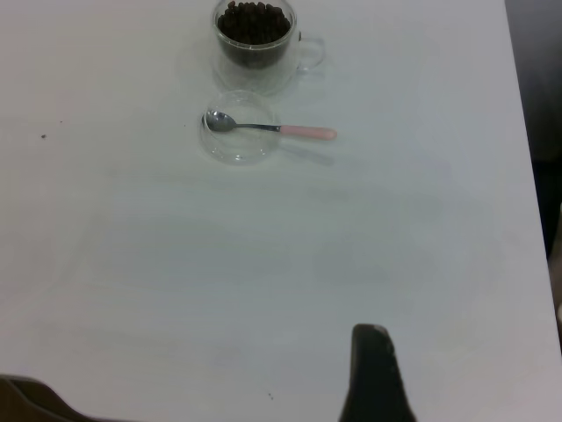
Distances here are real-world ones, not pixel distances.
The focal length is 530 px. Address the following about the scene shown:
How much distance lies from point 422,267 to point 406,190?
8.8cm

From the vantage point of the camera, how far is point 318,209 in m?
0.543

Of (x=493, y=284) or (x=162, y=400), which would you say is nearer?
(x=162, y=400)

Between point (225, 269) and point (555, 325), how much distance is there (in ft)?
1.014

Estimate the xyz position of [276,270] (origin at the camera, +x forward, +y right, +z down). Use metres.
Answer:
(0.509, 0.000, 0.052)

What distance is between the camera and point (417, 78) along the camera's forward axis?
635 millimetres

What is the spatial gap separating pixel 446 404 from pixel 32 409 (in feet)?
1.132

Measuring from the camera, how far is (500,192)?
563mm

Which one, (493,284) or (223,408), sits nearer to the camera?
(223,408)

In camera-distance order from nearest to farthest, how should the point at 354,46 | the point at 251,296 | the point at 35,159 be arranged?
the point at 251,296 → the point at 35,159 → the point at 354,46

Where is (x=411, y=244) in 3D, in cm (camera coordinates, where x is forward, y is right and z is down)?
(52.9, 13.4, 2.9)

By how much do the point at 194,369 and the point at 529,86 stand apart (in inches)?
32.99

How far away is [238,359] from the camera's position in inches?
18.42

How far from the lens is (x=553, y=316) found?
49.9 centimetres

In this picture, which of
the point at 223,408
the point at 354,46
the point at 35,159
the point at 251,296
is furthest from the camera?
the point at 354,46

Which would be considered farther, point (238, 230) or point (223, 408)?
point (238, 230)

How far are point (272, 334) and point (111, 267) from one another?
0.539 ft

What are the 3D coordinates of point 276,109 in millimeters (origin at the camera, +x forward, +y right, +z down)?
(605, 0, -120)

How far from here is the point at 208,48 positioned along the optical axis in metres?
0.645

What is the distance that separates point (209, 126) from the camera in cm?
58.4

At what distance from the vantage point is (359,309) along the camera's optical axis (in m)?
0.494

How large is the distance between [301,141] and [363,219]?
0.369ft

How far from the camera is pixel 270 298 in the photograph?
49.6cm
